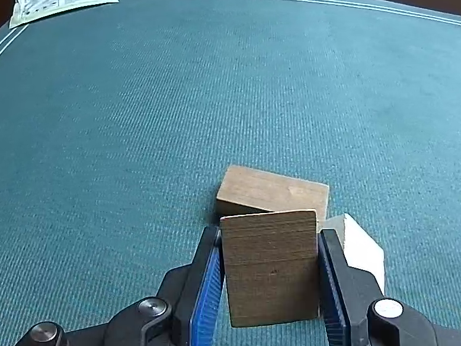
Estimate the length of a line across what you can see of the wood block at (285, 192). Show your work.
Physical span ≈ 6.0 cm
Edges: (219, 190), (328, 194)
Span in the image = √((328 - 219)² + (194 - 190)²) = 109 px
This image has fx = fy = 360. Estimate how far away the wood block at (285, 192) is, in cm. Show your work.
Depth = focal length × physical span / span in the image = 360 × 6.0 / 109 = 19.8 cm
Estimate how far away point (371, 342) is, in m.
0.071
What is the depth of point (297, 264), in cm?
10.7
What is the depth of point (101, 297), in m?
0.153
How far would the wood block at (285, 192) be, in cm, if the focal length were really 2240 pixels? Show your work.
Depth = focal length × physical span / span in the image = 2240 × 6.0 / 109 = 123.3 cm
